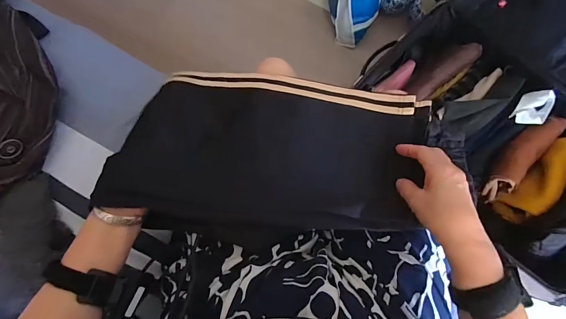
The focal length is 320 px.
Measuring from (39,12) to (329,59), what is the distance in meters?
0.876

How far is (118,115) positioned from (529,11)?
97.3 centimetres

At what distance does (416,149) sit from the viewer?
0.416 meters

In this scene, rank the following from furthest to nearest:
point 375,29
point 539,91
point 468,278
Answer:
point 375,29 → point 539,91 → point 468,278

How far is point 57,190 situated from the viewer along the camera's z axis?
511 millimetres

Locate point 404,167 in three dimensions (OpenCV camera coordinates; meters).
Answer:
(0.169, 0.011, 0.448)

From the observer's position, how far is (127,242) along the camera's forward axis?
39.5 cm

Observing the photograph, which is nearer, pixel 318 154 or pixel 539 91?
pixel 318 154

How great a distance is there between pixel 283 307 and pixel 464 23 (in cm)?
92.6

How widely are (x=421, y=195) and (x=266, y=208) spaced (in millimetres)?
197

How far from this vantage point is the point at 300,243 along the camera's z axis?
45.2 centimetres

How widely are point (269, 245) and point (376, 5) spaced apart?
0.855 meters

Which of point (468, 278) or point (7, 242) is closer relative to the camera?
point (468, 278)

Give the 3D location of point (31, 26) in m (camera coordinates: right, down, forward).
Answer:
(-0.440, -0.232, 0.565)

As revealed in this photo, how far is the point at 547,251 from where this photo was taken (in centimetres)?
74.6

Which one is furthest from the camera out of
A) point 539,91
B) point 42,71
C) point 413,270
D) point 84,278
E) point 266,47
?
point 266,47

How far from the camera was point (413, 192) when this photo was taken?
1.267 feet

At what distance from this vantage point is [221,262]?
1.353ft

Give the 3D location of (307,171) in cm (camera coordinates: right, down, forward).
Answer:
(3.5, 1.7, 45.8)

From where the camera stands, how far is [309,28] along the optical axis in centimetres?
119.1

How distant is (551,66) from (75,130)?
107.6 centimetres

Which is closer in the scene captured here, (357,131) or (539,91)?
(357,131)

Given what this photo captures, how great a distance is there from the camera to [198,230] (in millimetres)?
426
